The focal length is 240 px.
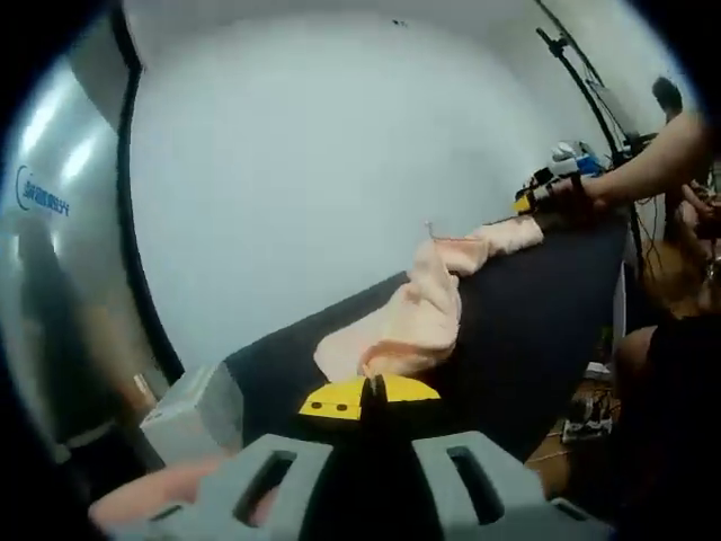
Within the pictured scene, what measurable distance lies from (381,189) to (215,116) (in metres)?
0.726

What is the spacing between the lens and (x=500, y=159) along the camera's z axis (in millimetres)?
1063

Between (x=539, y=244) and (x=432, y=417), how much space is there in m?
0.423

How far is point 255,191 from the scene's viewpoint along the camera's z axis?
68.4cm

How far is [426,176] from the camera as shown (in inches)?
35.09

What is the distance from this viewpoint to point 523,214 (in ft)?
1.339

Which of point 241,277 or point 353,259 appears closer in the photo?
point 241,277

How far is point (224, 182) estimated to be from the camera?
2.130 feet

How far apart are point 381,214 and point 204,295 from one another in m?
0.649

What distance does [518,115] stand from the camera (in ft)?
3.983

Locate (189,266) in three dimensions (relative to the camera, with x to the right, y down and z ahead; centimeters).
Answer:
(-54.7, -2.0, 59.6)

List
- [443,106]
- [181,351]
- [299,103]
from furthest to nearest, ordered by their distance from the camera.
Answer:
1. [443,106]
2. [299,103]
3. [181,351]

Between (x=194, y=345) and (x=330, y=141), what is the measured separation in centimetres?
84.0

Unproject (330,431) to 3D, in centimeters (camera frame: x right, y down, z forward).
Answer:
(-1.1, 5.0, 6.3)

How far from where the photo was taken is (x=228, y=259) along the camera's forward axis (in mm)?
645

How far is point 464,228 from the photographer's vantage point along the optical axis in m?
0.936

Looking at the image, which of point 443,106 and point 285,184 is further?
point 443,106
